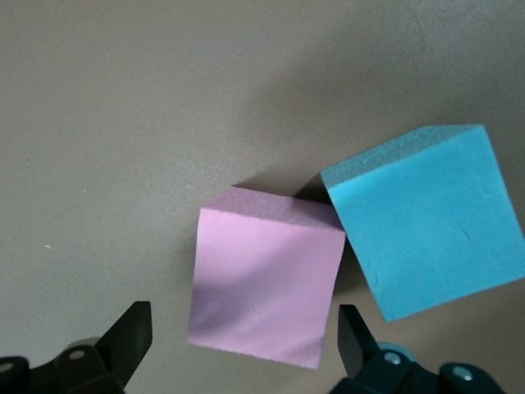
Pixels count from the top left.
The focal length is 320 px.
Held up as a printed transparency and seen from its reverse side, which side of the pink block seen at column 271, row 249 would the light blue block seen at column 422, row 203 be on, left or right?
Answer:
left
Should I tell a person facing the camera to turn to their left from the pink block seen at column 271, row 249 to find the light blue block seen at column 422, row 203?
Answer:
yes
